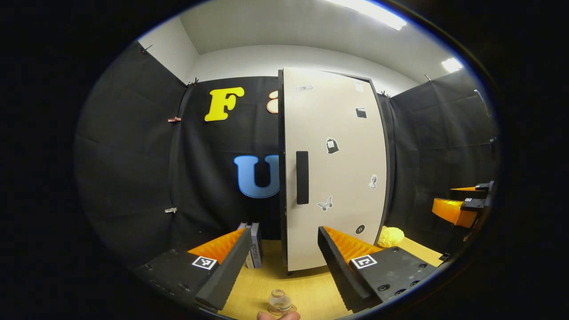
- Which one's nearer, the spot at (321,63) or the spot at (379,230)?
= spot at (379,230)
- Depth of the spot at (186,100) from the viewer? I need it in centimetres. Just the number.
= 83.2
- please estimate depth for the spot at (234,153)
I need it in centimetres. Just the number.
= 87.0
- What depth does the camera see the spot at (207,218) at? I need it in centimetres. Just the number.
= 83.2
- the camera and the spot at (187,242) more than 200 centimetres apart? (yes/no)
= no
- From this vantage point, how far off is the spot at (278,170)? I need it in centimetres. Just the number.
= 87.0
